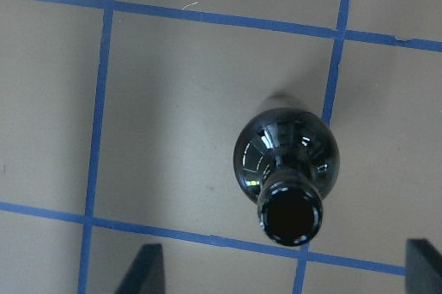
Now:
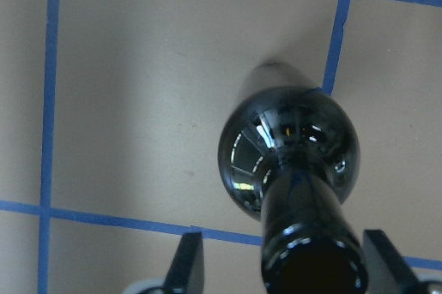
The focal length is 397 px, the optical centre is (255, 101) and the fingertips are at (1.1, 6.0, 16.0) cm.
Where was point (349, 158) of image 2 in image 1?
[331, 162]
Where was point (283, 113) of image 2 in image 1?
[281, 126]
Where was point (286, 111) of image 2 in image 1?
[283, 124]
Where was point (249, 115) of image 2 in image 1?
[255, 128]
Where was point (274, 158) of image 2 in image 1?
[271, 156]
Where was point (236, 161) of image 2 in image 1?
[246, 164]
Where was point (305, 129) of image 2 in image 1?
[297, 138]
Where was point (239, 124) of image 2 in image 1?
[248, 136]
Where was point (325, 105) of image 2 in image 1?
[314, 122]
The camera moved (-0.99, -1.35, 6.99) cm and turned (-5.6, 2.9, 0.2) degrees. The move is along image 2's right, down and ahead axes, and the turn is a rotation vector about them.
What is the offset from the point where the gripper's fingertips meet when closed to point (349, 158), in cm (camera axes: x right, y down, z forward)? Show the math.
Same point in image 1: (331, 162)
Lens distortion: small
Corrected for the turn = (331, 162) rotated by (5.6, -2.9, -0.2) degrees = (310, 122)
Disparity in x = 310 - 349 = -39 px
Pixels from centre = 310 - 255 = 55 px
Depth = (focal length * move right - pixels from centre * move ahead) / disparity = (397 * (-0.99) - 55 * 6.99) / (-39) = (-393.03 - 384.45) / (-39) = -777.48 / (-39) = 19.9 cm
Right of the camera = (x - centre x) * depth / focal length = (349 - 255) * 19.9 / 397 = 4.7 cm
Down from the camera = (y - centre y) * depth / focal length = (158 - 101) * 19.9 / 397 = 2.9 cm
From the fingertips = (right, down, depth) - fingertips = (4.7, 2.9, 19.9) - (1.1, 6.0, 16.0) = (3.6, -3.1, 3.9) cm
Would the fingertips close on that exact spot? no
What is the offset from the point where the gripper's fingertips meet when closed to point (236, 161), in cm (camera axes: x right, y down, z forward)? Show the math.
Same point in image 1: (246, 164)
Lens distortion: small
Corrected for the turn = (246, 164) rotated by (5.6, -2.9, -0.2) degrees = (226, 125)
Disparity in y = 125 - 161 = -36 px
Pixels from centre = 125 - 101 = 24 px
Depth = (focal length * move down - pixels from centre * move ahead) / disparity = (397 * (-1.35) - 24 * 6.99) / (-36) = (-535.95 - 167.76) / (-36) = -703.71 / (-36) = 19.5 cm
Right of the camera = (x - centre x) * depth / focal length = (236 - 255) * 19.5 / 397 = -0.9 cm
Down from the camera = (y - centre y) * depth / focal length = (161 - 101) * 19.5 / 397 = 2.9 cm
From the fingertips = (right, down, depth) - fingertips = (-0.9, 2.9, 19.5) - (1.1, 6.0, 16.0) = (-2.0, -3.1, 3.5) cm
Would the fingertips close on that exact spot? no
